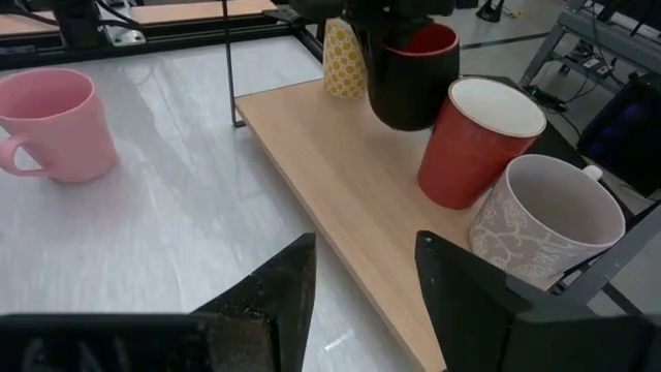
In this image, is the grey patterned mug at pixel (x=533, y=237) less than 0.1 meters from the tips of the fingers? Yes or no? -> No
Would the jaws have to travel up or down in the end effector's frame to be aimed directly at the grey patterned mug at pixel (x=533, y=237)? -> Down
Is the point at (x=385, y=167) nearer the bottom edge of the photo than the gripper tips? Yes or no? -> No
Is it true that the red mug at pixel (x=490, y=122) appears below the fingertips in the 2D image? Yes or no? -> No
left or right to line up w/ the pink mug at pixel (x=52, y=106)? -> Left
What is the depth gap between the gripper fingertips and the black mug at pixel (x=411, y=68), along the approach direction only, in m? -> 0.258 meters
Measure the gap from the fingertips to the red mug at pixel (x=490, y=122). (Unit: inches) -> 9.2 inches
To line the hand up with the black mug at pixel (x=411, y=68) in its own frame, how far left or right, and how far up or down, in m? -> 0.067 meters right, 0.050 meters up
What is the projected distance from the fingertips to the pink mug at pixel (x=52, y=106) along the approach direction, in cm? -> 26.5 centimeters
